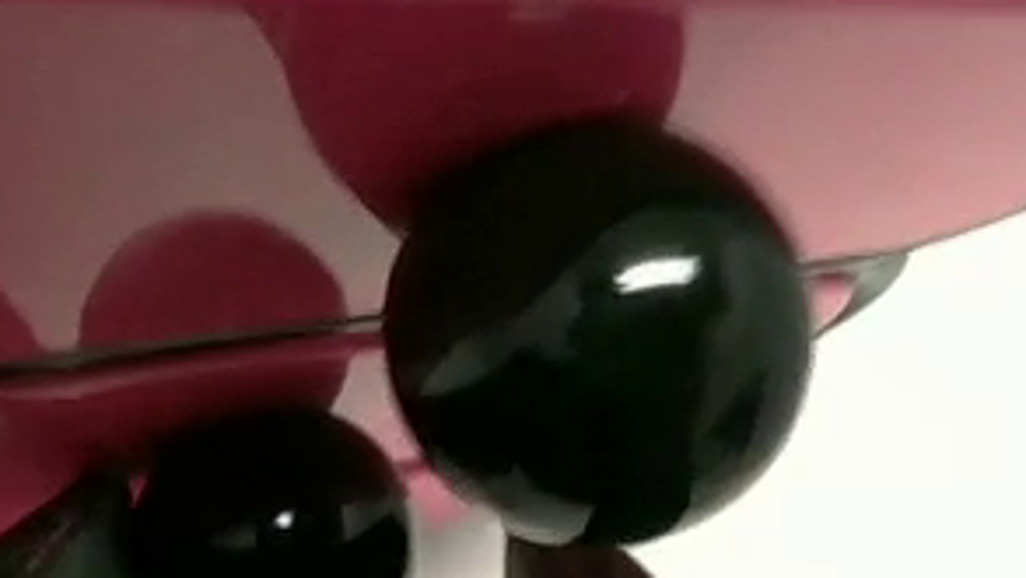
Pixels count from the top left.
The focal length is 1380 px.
| the black round knob at (x=593, y=320) width, estimated | 3 cm |
| depth at the black round knob at (x=593, y=320) | 9 cm |
